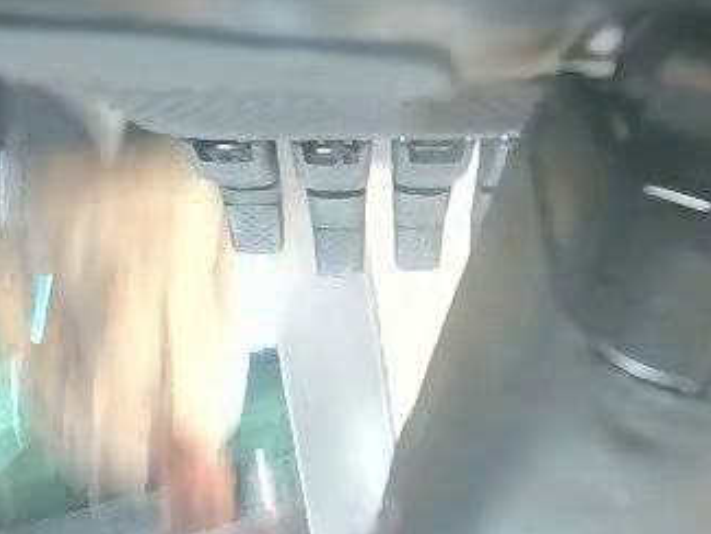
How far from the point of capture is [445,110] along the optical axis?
0.070 metres

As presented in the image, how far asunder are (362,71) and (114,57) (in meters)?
0.021

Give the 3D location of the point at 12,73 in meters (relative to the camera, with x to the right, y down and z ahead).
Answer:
(-0.031, -0.017, 0.065)

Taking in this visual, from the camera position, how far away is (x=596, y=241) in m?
0.049

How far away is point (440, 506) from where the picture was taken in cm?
6.7

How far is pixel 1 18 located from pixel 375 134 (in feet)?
0.122

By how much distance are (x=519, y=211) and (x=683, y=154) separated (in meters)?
0.014

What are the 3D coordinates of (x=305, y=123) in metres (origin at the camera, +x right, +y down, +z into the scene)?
(-0.006, -0.016, 0.078)

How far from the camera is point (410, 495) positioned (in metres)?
0.071

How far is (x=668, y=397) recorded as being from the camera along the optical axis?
0.166ft

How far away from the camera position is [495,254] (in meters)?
0.060

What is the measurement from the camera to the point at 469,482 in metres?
0.064

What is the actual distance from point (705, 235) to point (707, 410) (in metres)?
0.015

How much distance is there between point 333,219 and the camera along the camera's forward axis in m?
0.147

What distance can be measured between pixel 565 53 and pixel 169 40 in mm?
33

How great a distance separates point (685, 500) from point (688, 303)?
0.81 inches

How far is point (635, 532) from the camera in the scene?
0.190ft

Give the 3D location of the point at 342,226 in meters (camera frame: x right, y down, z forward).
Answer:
(-0.003, -0.009, 0.149)
